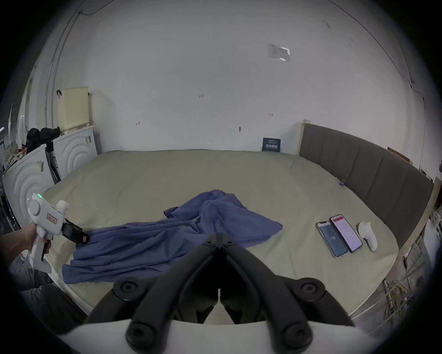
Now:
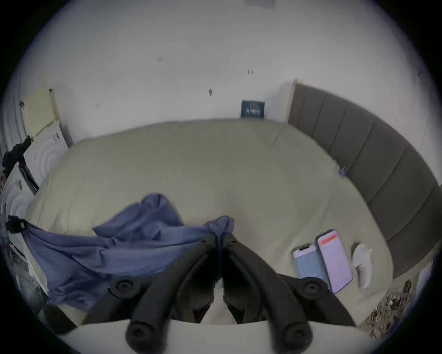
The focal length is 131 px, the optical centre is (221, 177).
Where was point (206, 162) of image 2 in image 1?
[246, 177]
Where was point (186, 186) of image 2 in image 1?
[237, 189]
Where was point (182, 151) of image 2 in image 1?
[224, 169]
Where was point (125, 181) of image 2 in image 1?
[181, 183]
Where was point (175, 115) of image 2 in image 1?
[209, 144]
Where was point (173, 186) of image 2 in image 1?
[226, 189]
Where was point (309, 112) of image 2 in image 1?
[315, 145]
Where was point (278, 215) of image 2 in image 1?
[303, 206]
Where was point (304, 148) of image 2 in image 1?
[313, 171]
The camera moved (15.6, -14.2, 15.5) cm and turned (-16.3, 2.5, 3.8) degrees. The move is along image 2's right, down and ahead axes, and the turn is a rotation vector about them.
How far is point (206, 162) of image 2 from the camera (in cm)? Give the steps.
Same point in image 1: (246, 177)
Lens distortion: small
Corrected for the turn = (246, 177) rotated by (16.3, -2.5, -3.8) degrees = (240, 137)
Shift in x = 240 - 206 = 34 px
Pixels from centre = 240 - 221 = 19 px
Depth = (focal length · move right - pixels from centre · move ahead) / shift = (131 · 15.6 - 19 · 15.5) / 34 = (2043.6 - 294.5) / 34 = 1749.1 / 34 = 51.4 cm
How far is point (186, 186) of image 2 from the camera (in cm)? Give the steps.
Same point in image 1: (237, 189)
Lens distortion: small
Corrected for the turn = (237, 189) rotated by (16.3, -2.5, -3.8) degrees = (231, 151)
Shift in x = 231 - 186 = 45 px
Pixels from centre = 231 - 221 = 10 px
Depth = (focal length · move right - pixels from centre · move ahead) / shift = (131 · 15.6 - 10 · 15.5) / 45 = (2043.6 - 155) / 45 = 1888.6 / 45 = 42.0 cm
